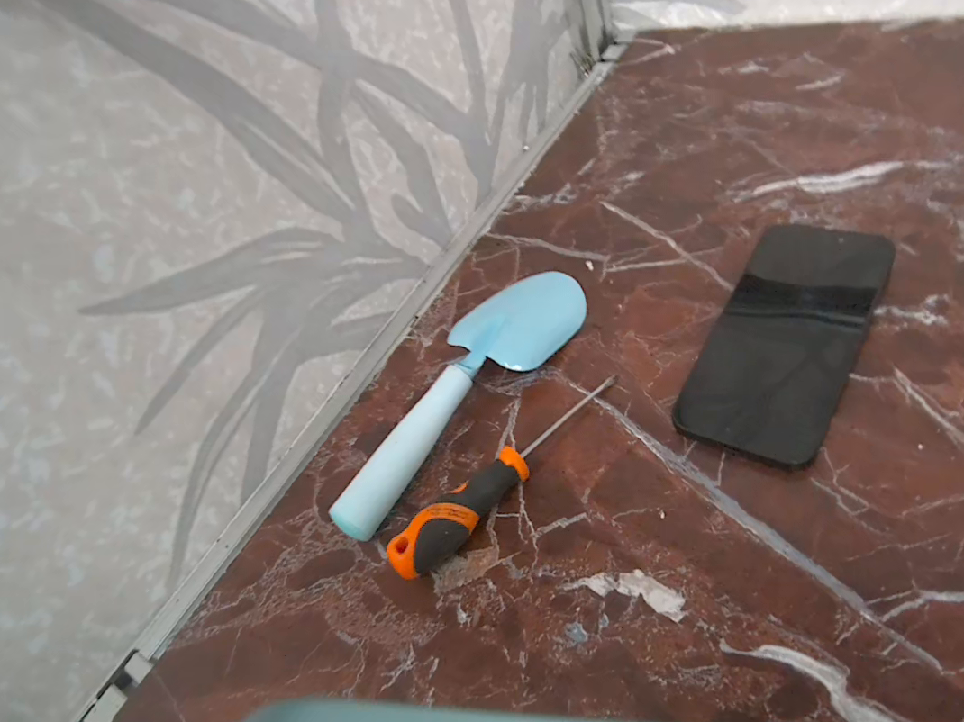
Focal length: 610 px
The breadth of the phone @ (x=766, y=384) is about 72 mm.
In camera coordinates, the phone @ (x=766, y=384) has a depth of 304 mm.
